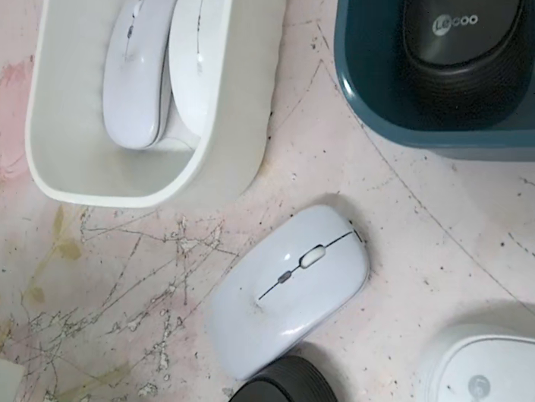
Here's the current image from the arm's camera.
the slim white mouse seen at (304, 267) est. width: 6 cm
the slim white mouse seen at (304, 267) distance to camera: 27 cm
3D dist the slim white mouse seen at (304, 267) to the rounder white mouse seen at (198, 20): 16 cm
